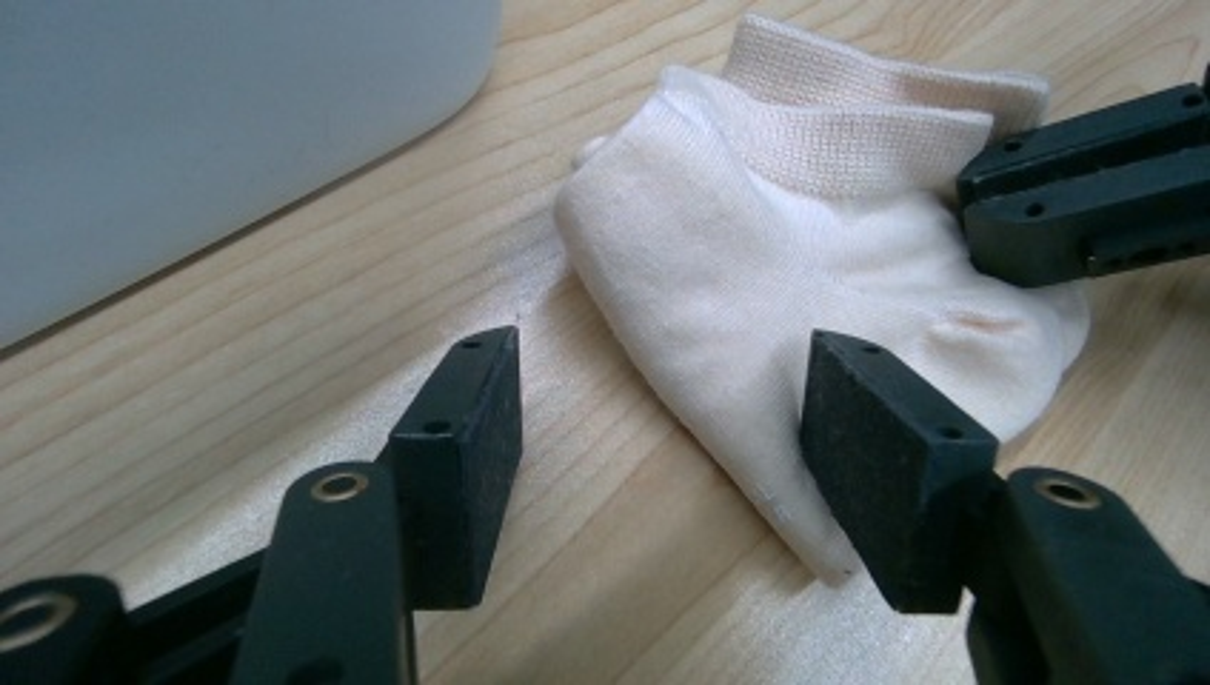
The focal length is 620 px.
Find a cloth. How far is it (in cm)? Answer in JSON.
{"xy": [757, 226], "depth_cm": 9.9}
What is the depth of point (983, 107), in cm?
12.3
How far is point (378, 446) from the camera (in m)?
0.105
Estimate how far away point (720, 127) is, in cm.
10.6
